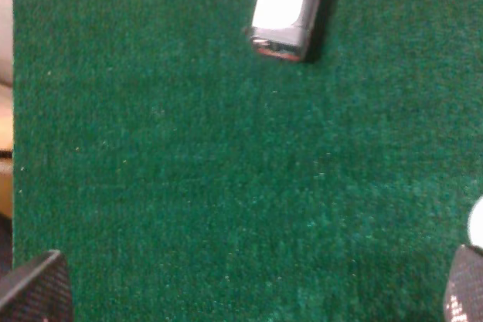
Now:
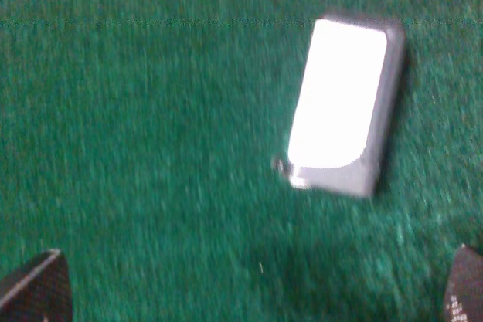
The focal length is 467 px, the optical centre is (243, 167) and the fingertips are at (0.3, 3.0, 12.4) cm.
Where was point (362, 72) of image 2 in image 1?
out of view
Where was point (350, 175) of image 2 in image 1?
[291, 34]
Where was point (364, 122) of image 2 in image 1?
out of view
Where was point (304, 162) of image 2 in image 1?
[262, 26]
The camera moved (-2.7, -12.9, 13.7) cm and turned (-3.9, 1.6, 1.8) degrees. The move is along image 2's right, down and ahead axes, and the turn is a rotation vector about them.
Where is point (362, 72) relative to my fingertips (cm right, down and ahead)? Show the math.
In image 1: out of view, so can't triangulate
Depth by eye ≈ 20.8 cm
Right of the camera = (x − centre x) × depth ÷ focal length = (362 − 243) × 20.8 ÷ 467 = 5.3 cm
Down from the camera = (y − centre y) × depth ÷ focal length = (72 − 167) × 20.8 ÷ 467 = -4.2 cm
Offset = (right, down, depth) − fingertips = (5.3, -4.2, 20.8) − (0.3, 3.0, 12.4) = (5.0, -7.2, 8.4) cm
Would closing now pinch that exact spot? no
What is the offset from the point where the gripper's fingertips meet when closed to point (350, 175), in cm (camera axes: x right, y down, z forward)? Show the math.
In image 1: (291, 34)
Lens distortion: small
With the camera's turn undone = (291, 34) rotated by (3.9, -1.6, -1.8) degrees = (274, -2)
Shift in y = -2 − 175 = -177 px
Pixels from centre = -2 − 167 = -169 px
Depth = (focal length × move down − pixels from centre × move ahead) ÷ shift = (467 × (-12.9) − (-169) × 13.7) ÷ (-177) = (-6024.3 − (-2315.3)) ÷ (-177) = -3709 ÷ (-177) = 21.0 cm
Right of the camera = (x − centre x) × depth ÷ focal length = (350 − 243) × 21.0 ÷ 467 = 4.8 cm
Down from the camera = (y − centre y) × depth ÷ focal length = (175 − 167) × 21.0 ÷ 467 = 0.4 cm
Offset = (right, down, depth) − fingertips = (4.8, 0.4, 21.0) − (0.3, 3.0, 12.4) = (4.5, -2.6, 8.6) cm
Would closing now pinch that exact spot? no
